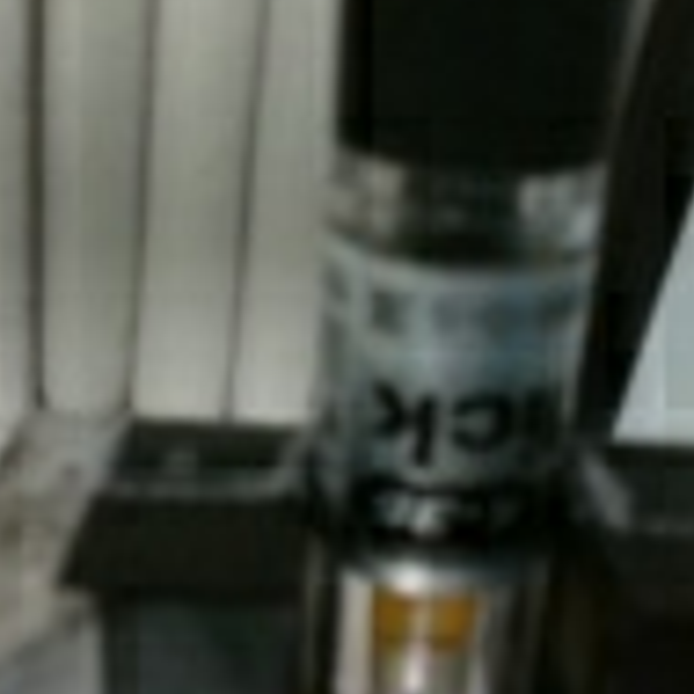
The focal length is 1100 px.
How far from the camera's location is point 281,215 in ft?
0.36

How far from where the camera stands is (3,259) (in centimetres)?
11.2

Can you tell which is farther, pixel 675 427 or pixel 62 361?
pixel 675 427

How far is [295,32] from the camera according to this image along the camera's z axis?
103mm

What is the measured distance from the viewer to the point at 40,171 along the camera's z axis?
108 millimetres

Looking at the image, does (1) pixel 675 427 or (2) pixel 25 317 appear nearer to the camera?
(2) pixel 25 317

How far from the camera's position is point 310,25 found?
0.337 ft

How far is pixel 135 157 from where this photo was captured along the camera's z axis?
108 mm

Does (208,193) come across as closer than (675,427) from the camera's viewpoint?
Yes

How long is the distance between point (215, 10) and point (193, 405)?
0.135 ft

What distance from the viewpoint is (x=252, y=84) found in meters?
0.10

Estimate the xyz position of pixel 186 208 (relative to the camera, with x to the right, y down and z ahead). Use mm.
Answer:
(-16, -14, 111)

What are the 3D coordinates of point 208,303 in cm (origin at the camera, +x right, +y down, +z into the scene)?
(-1.4, -0.5, 11.5)

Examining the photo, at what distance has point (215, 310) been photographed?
0.12 m

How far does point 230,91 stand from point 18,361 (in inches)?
1.41

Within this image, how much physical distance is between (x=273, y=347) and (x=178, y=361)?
0.01m

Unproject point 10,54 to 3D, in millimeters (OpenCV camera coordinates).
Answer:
(-30, -26, 101)

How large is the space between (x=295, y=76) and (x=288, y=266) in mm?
19

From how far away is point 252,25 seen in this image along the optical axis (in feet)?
0.34
